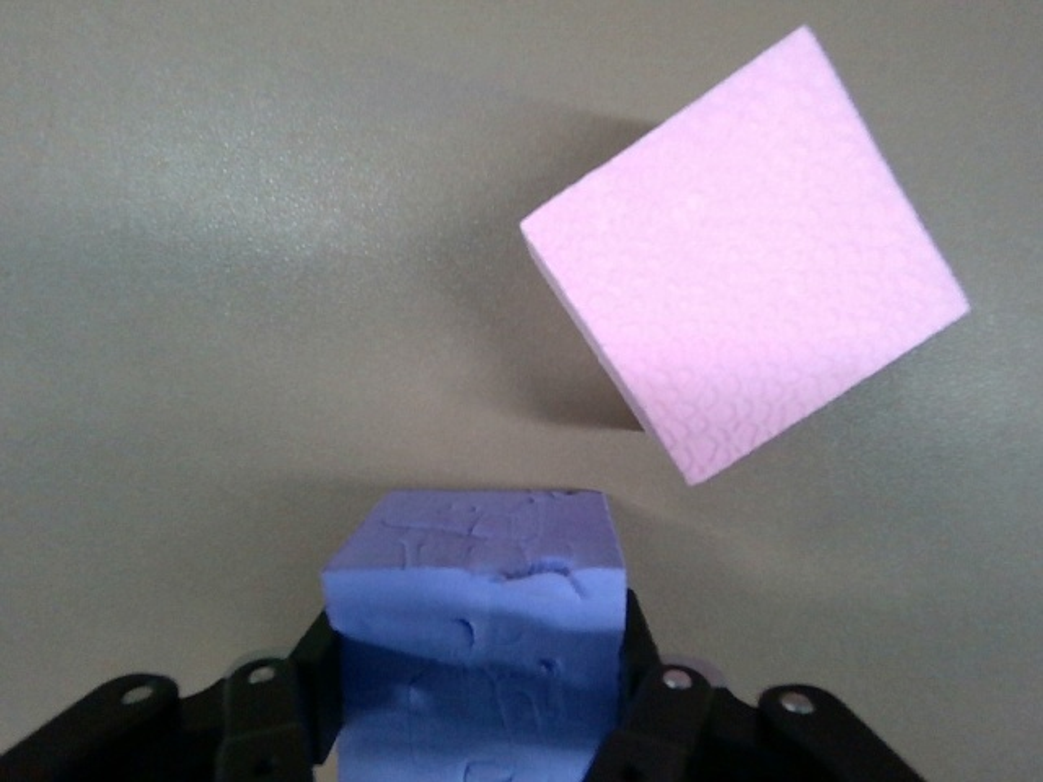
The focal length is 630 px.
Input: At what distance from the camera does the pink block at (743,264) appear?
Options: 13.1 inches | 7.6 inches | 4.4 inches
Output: 4.4 inches
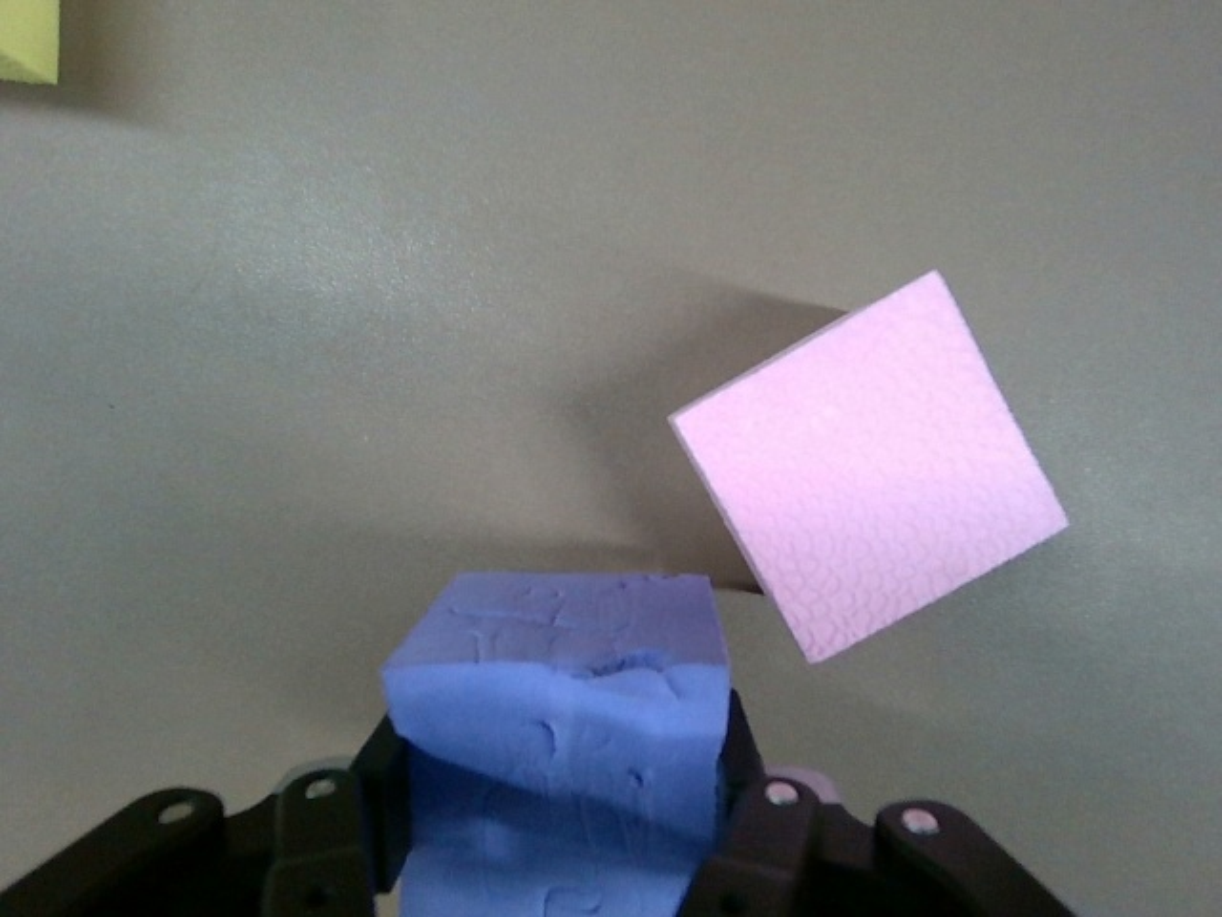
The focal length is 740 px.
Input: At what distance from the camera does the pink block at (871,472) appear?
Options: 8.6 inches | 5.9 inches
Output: 5.9 inches
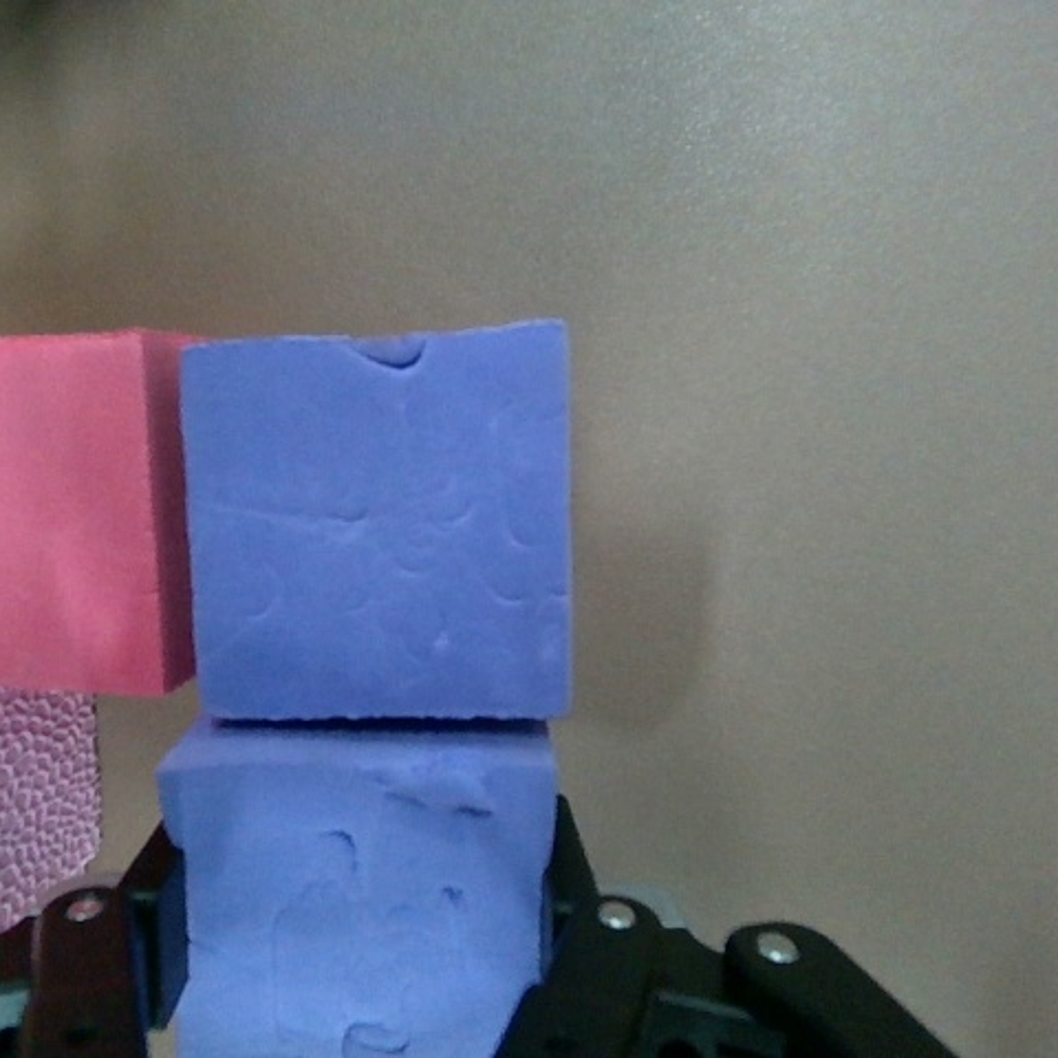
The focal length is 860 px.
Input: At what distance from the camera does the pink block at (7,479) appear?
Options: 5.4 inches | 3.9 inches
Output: 5.4 inches
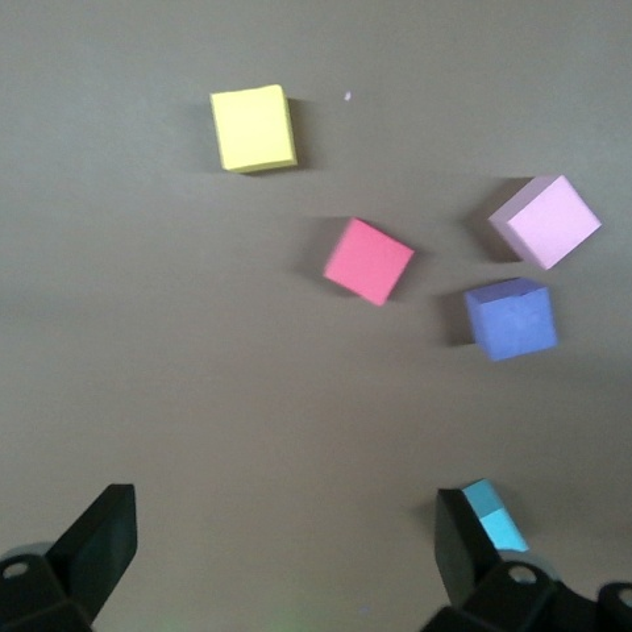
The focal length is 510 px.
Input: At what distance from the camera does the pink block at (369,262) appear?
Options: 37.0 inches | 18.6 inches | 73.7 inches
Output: 18.6 inches
